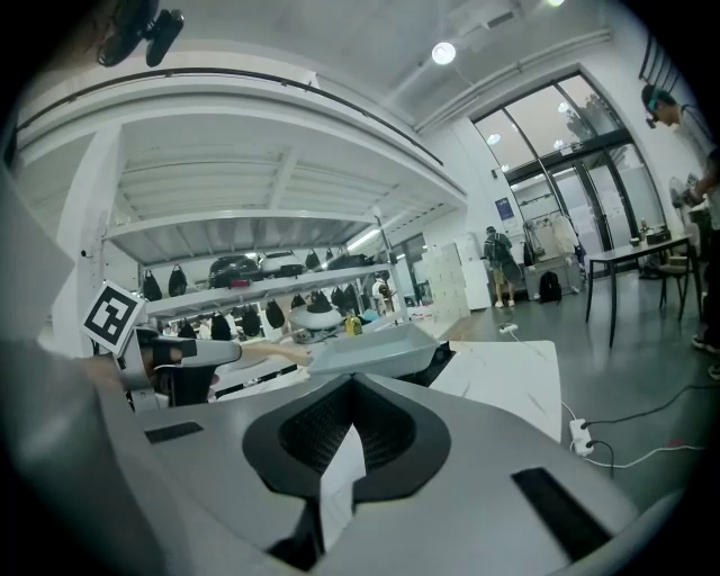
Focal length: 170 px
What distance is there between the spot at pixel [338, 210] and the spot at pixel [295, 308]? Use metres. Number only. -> 2.33
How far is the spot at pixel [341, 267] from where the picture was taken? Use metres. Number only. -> 1.30
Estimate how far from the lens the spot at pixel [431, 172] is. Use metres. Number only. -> 2.33
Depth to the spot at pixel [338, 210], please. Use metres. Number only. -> 2.94
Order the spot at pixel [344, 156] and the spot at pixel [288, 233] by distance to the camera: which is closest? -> spot at pixel [288, 233]
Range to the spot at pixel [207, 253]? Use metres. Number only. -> 1.08
